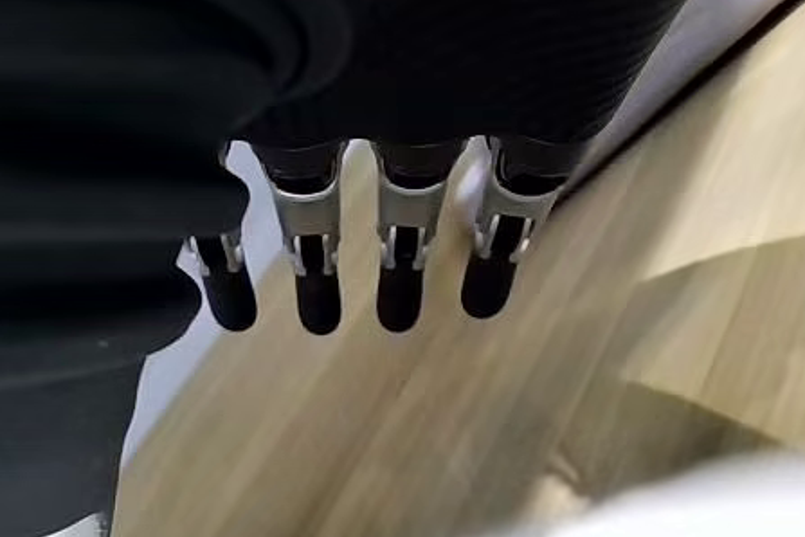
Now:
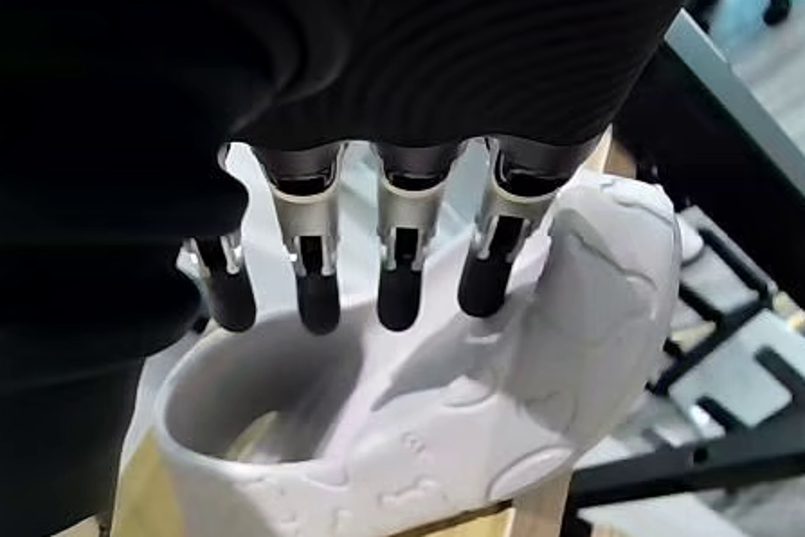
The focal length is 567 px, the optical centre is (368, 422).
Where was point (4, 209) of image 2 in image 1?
on the gripper
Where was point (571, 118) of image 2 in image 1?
on the gripper
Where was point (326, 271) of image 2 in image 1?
on the gripper
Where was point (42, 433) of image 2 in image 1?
on the gripper
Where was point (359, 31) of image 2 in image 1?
on the gripper
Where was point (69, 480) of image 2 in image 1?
on the gripper
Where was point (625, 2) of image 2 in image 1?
on the gripper
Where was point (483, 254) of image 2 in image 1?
on the gripper
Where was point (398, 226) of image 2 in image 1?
on the gripper
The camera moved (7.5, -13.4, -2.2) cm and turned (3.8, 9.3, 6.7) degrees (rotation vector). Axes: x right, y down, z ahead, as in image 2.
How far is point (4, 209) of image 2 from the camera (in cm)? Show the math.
Match in image 1: it moves with the camera, so can't triangulate
Estimated depth ≈ 4.8 cm
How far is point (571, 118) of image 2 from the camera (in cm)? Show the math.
Match in image 1: it moves with the camera, so can't triangulate
Estimated depth ≈ 8.1 cm
